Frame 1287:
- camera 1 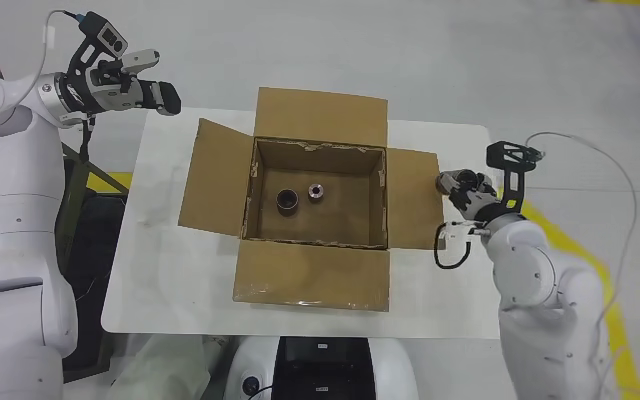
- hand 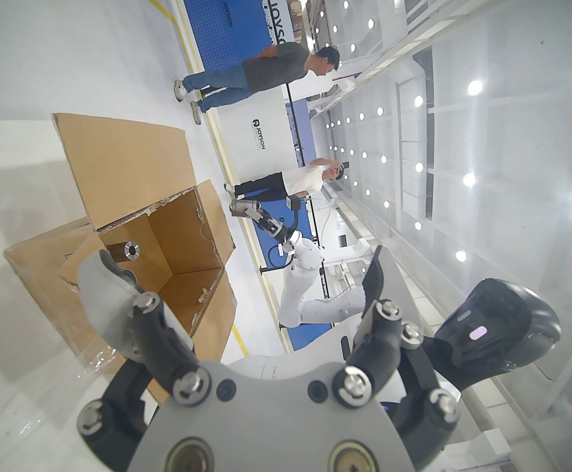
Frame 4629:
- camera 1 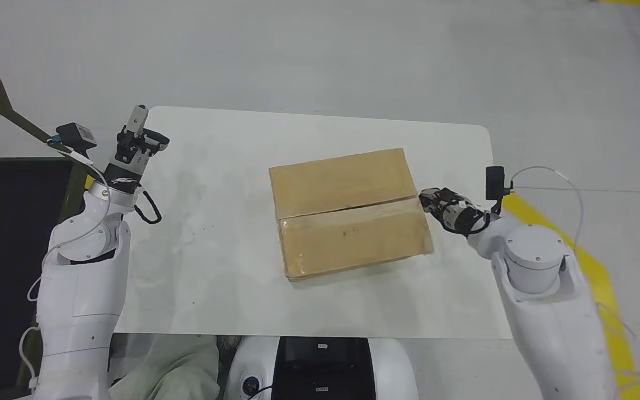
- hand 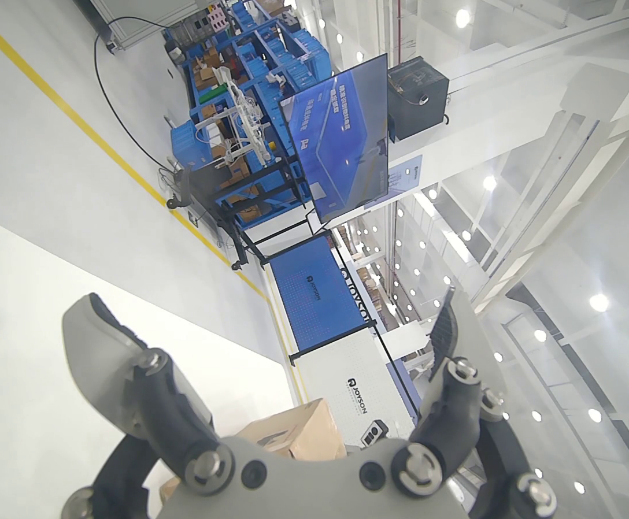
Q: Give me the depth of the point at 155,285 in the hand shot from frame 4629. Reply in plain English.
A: The range from the camera to the point at 155,285 in the hand shot from frame 4629 is 1.52 metres.
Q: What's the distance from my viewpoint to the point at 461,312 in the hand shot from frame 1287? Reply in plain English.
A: The photo places the point at 461,312 in the hand shot from frame 1287 at a depth of 0.49 metres.
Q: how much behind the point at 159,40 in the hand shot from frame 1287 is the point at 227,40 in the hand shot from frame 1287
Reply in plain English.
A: The depth offset of the point at 227,40 in the hand shot from frame 1287 relative to the point at 159,40 in the hand shot from frame 1287 is 0.51 metres.
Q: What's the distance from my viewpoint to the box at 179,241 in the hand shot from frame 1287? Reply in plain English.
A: The estimated depth of the box at 179,241 in the hand shot from frame 1287 from the camera is 0.56 metres.
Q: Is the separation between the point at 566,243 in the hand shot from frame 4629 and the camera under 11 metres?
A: Yep.
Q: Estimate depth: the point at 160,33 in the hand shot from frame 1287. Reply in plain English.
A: The distance between the lens and the point at 160,33 in the hand shot from frame 1287 is 1.92 metres.
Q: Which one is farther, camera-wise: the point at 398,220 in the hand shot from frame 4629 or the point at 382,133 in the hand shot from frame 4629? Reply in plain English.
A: Of the point at 398,220 in the hand shot from frame 4629 and the point at 382,133 in the hand shot from frame 4629, the one sitting further away is the point at 398,220 in the hand shot from frame 4629.
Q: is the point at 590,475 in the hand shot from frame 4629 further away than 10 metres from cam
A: Nope.
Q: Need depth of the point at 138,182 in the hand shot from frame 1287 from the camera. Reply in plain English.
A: The z-distance from the camera to the point at 138,182 in the hand shot from frame 1287 is 0.30 metres.
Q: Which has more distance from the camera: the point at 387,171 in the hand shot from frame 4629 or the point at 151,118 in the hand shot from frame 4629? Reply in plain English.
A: Of the point at 151,118 in the hand shot from frame 4629 and the point at 387,171 in the hand shot from frame 4629, the more remote from the camera is the point at 387,171 in the hand shot from frame 4629.
